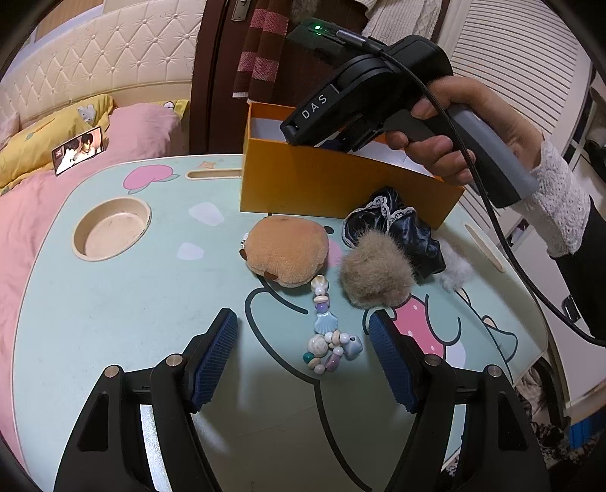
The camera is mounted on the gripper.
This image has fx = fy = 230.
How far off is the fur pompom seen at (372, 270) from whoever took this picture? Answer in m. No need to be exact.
0.12 meters
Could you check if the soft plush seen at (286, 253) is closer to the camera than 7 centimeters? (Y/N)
N
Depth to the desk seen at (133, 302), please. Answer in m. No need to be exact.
0.11 meters
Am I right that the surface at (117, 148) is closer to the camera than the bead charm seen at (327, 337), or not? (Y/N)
N
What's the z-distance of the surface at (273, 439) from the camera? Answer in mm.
83 millimeters
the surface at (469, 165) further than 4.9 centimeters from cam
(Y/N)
Y
